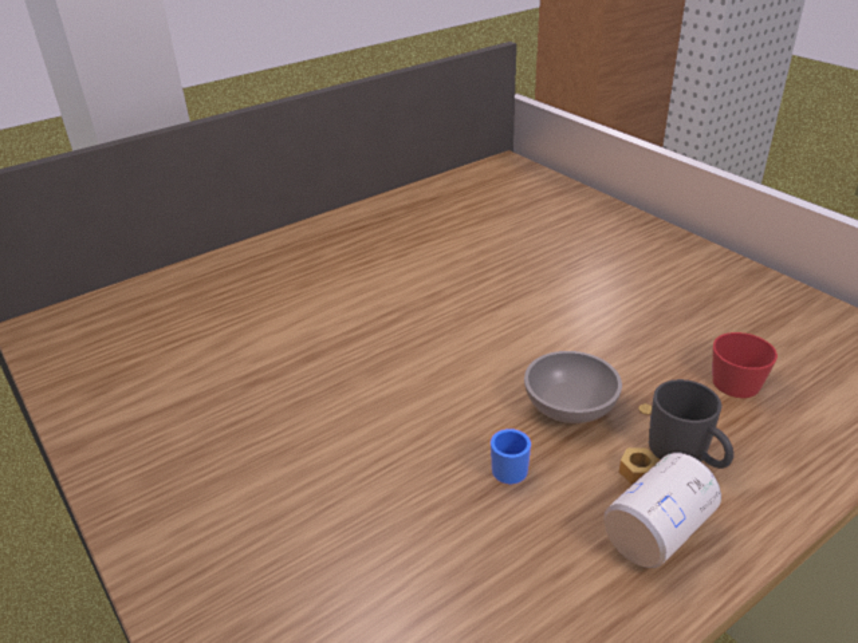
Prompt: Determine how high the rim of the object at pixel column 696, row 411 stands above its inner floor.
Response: roughly 2.8 inches

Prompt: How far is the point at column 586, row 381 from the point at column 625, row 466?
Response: roughly 6.3 inches

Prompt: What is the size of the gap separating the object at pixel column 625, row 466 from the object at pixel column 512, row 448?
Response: roughly 4.1 inches

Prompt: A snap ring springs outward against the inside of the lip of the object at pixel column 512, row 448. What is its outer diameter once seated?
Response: roughly 1.5 inches

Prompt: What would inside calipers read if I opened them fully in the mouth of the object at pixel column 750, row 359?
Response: roughly 2.9 inches

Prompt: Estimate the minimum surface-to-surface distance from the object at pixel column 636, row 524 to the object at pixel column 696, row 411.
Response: roughly 1.5 inches

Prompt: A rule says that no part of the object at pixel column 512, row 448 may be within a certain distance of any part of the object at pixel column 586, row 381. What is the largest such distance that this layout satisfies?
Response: roughly 2.3 inches

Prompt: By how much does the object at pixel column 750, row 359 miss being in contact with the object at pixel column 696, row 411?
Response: roughly 3.2 inches

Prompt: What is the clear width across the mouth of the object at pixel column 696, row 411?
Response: roughly 2.7 inches

